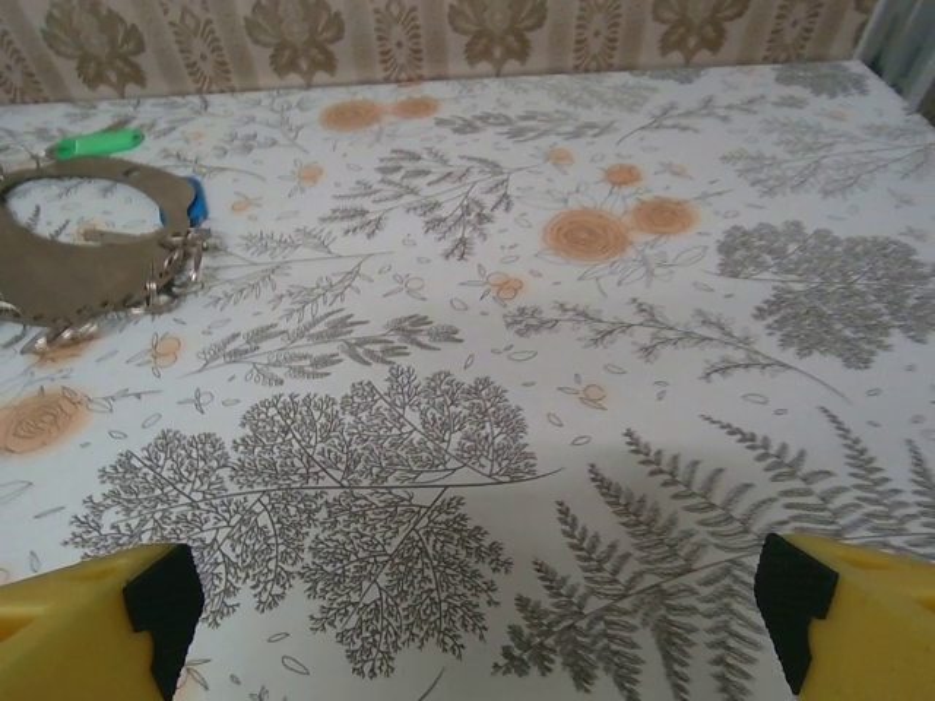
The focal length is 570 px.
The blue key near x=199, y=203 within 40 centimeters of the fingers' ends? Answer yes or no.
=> Yes
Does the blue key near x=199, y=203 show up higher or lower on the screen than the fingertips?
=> Higher
